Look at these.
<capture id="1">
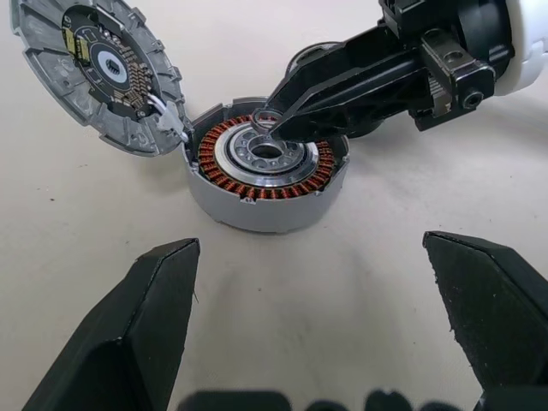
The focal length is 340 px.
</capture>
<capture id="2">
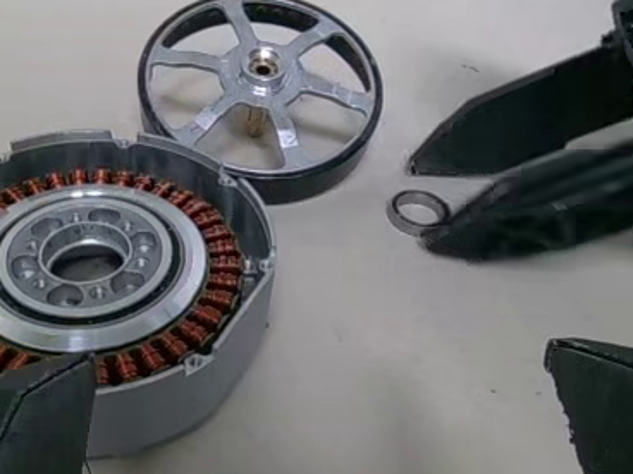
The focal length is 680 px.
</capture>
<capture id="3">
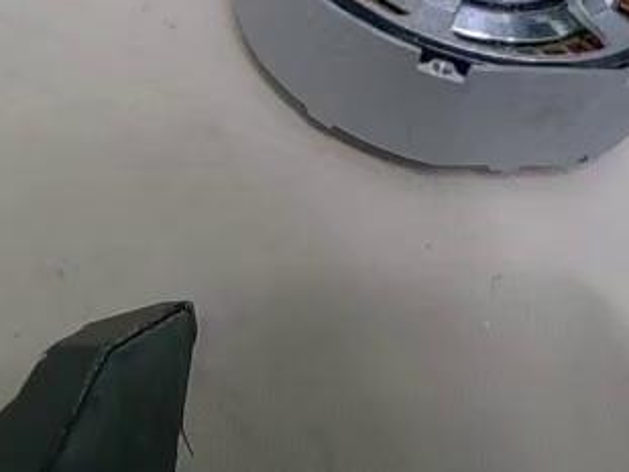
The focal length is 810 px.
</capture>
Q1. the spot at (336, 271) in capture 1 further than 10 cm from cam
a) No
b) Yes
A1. b)

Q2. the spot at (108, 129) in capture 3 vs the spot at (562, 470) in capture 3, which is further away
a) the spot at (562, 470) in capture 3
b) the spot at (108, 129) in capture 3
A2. b)

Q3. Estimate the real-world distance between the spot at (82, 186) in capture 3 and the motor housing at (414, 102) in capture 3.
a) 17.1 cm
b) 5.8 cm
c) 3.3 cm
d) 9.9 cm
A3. b)

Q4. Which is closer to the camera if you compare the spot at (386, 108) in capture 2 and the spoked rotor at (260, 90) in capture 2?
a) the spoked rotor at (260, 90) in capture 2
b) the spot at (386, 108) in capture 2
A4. a)

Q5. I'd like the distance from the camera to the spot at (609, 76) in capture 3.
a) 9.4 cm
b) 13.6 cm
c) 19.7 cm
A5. b)

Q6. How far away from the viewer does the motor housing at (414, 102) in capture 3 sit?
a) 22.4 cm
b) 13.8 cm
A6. b)

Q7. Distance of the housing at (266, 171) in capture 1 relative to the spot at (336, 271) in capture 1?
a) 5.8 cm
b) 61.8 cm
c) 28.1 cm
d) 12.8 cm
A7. a)

